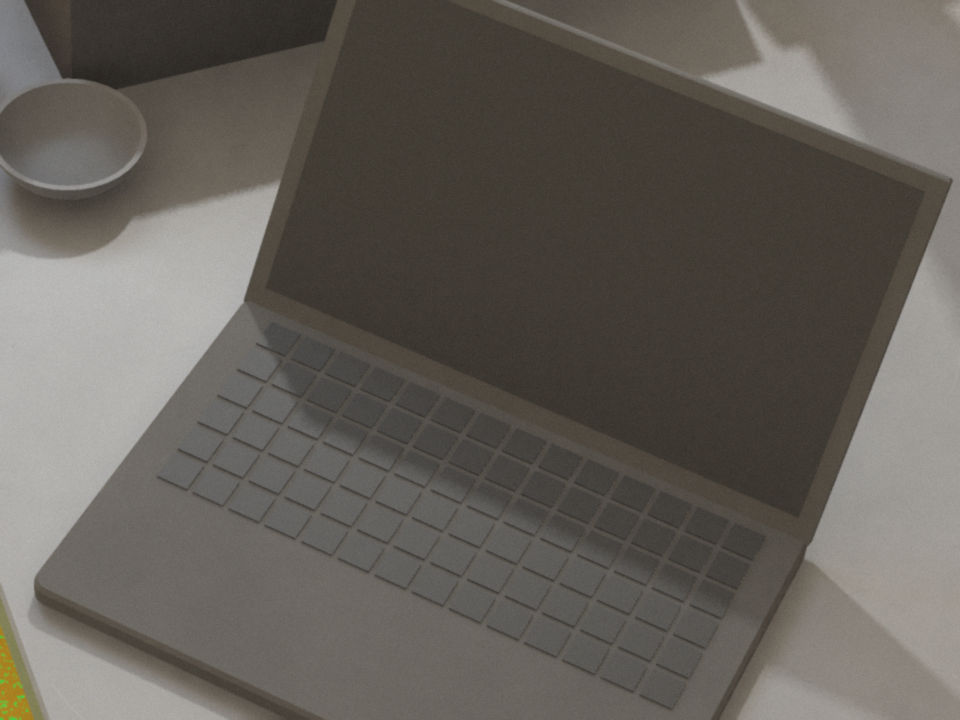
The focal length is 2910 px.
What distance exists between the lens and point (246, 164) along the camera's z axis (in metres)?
1.507

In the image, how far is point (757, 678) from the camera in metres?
1.324

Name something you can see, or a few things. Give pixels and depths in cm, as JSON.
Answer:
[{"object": "laptop", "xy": [510, 387], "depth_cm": 139.4}]

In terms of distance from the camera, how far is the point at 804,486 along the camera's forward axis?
1356 mm

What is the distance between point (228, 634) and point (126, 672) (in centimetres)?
4.8

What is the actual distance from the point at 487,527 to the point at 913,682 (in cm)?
20.8

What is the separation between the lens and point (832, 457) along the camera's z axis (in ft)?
4.428

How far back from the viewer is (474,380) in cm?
140.0

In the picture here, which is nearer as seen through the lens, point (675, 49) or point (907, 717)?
point (907, 717)

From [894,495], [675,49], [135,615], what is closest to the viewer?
[135,615]

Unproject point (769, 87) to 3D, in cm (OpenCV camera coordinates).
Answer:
(15.7, -14.8, 158.1)

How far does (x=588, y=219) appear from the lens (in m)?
1.364

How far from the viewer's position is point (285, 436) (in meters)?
1.375

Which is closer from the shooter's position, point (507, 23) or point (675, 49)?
point (507, 23)

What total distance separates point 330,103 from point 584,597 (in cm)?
26.8

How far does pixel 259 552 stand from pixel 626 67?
280 mm

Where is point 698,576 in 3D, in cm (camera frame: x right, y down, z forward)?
(10.1, 10.0, 134.4)

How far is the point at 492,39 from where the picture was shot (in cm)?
136.1
